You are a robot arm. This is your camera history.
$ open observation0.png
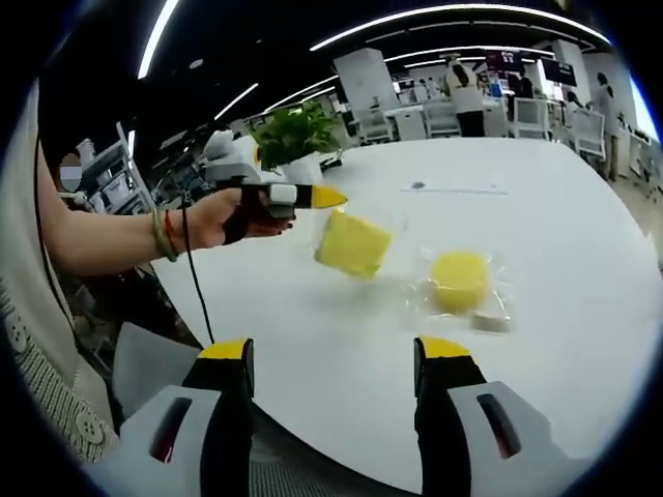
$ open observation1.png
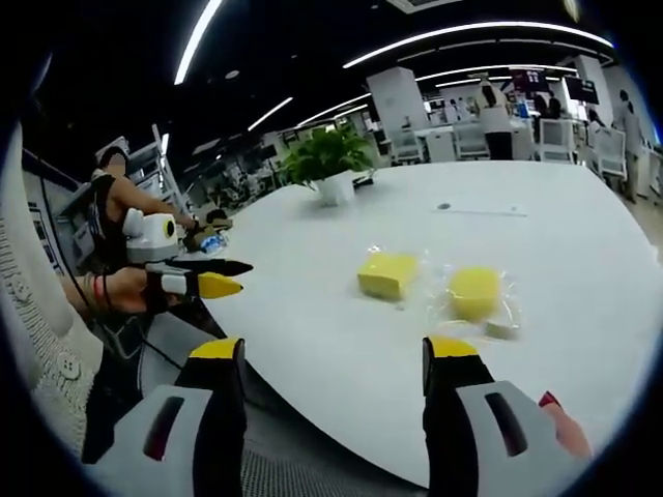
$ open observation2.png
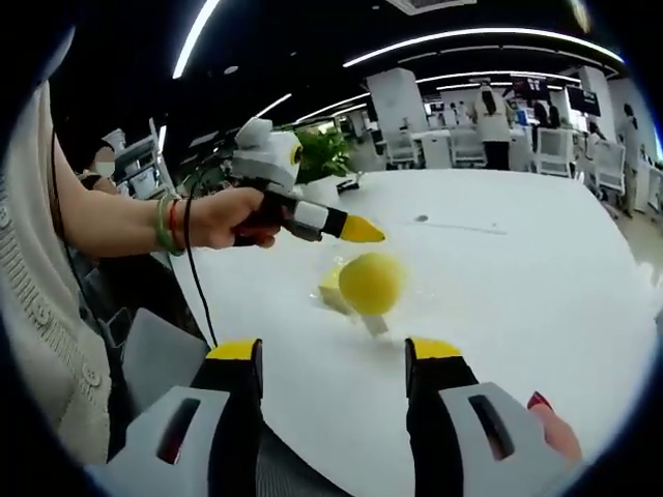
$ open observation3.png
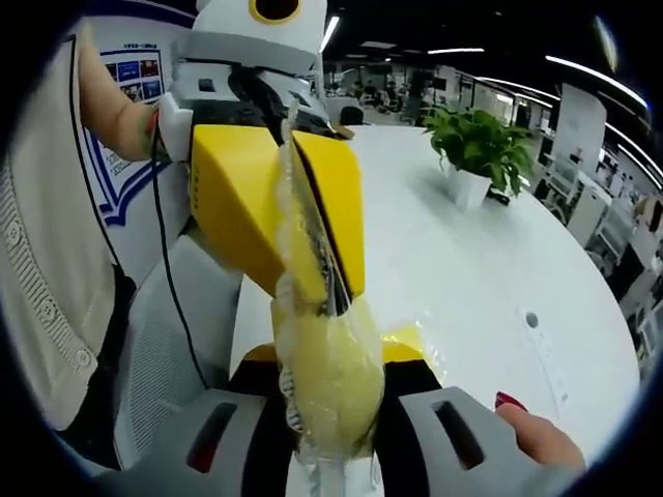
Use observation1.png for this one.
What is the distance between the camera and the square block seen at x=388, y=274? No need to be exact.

I'd estimate 0.35 m.

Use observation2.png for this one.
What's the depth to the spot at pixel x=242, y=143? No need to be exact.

The depth is 0.21 m.

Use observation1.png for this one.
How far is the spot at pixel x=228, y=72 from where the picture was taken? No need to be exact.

The depth is 2.39 m.

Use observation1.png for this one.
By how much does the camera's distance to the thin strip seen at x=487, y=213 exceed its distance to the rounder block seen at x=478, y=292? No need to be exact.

About 0.21 m further away.

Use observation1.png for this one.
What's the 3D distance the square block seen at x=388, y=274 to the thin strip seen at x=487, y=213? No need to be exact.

That's roughly 0.35 m.

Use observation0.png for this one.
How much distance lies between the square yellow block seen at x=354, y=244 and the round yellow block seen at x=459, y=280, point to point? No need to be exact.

About 0.14 m.

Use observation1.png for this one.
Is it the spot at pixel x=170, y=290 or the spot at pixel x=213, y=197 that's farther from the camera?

The farther one is the spot at pixel x=213, y=197.

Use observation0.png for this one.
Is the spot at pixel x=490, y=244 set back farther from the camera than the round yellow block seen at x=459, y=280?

Yes.

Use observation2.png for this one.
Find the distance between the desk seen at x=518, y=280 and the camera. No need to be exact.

The camera is 0.29 m from the desk seen at x=518, y=280.

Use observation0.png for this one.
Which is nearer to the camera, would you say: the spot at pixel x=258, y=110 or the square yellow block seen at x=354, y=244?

Should be the square yellow block seen at x=354, y=244.

